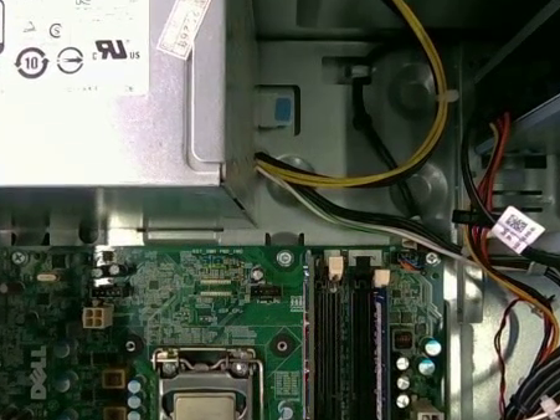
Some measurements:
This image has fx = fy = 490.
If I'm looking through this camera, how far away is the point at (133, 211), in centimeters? 16.4 centimeters from the camera.
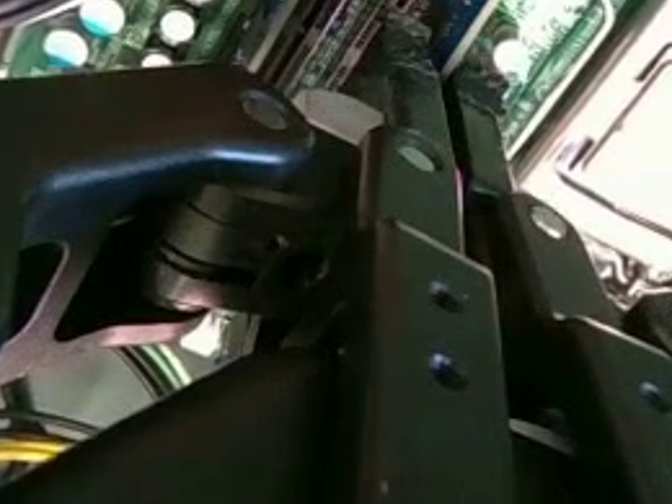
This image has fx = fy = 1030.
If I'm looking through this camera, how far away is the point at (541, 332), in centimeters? 10.8 centimeters from the camera.
